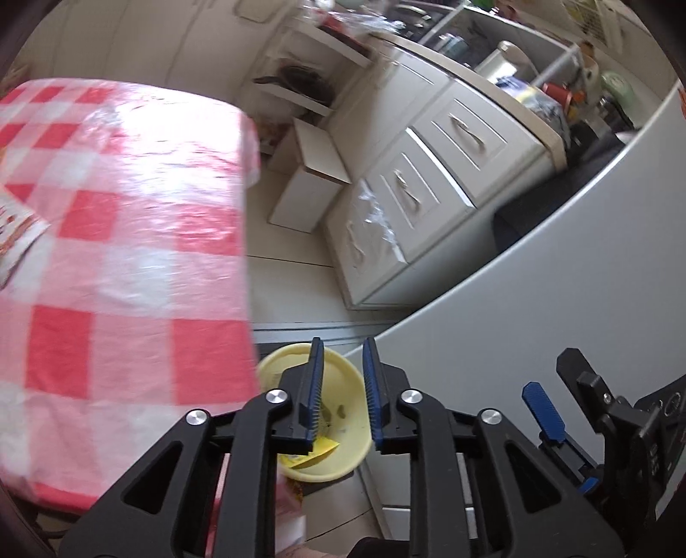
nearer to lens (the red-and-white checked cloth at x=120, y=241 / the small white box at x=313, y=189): the red-and-white checked cloth
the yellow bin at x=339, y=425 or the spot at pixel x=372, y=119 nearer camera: the yellow bin at x=339, y=425
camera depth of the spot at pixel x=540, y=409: 14.0 centimeters
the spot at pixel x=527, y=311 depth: 29.9 centimeters
